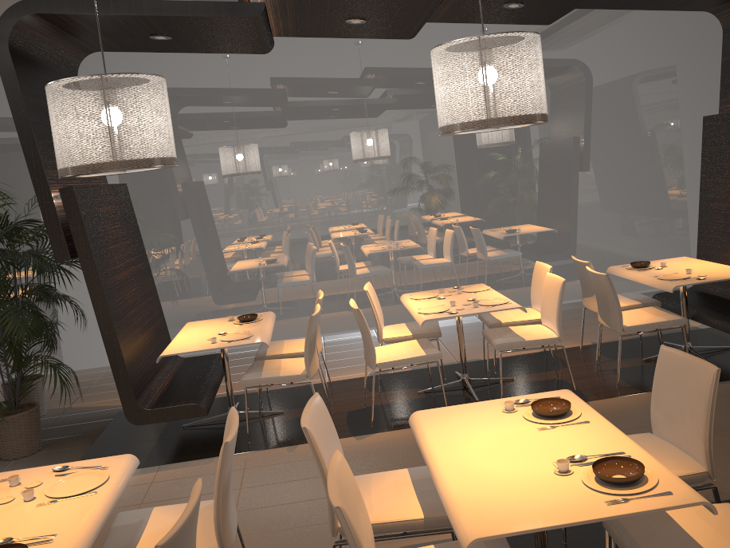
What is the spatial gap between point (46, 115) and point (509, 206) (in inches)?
195

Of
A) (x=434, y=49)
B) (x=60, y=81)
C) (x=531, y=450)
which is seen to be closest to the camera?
(x=531, y=450)

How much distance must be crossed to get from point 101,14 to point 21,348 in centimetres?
249

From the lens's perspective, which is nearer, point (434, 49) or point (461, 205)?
point (434, 49)

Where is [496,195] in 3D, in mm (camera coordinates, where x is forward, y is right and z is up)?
(7920, 1492, 894)

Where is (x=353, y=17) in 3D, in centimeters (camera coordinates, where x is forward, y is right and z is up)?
(521, -9, 194)

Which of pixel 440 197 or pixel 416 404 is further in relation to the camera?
pixel 440 197

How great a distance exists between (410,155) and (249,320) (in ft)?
9.77

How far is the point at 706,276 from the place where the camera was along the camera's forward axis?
214 inches

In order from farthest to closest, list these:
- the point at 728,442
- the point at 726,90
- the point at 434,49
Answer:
the point at 726,90 > the point at 728,442 > the point at 434,49

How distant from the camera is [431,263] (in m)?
7.96

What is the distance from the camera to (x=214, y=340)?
204 inches

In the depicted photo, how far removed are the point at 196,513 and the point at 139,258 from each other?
3900mm

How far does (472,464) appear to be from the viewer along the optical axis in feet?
8.66

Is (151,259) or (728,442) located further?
(151,259)

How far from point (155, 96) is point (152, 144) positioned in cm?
26

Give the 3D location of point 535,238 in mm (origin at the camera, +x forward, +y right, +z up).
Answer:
(8024, 1944, 402)

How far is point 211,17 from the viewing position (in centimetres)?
458

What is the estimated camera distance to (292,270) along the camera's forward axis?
25.7ft

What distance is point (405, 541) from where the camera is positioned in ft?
11.8

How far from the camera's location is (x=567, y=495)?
2.32 meters

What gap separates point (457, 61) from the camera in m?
3.75

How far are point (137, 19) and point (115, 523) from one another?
322cm
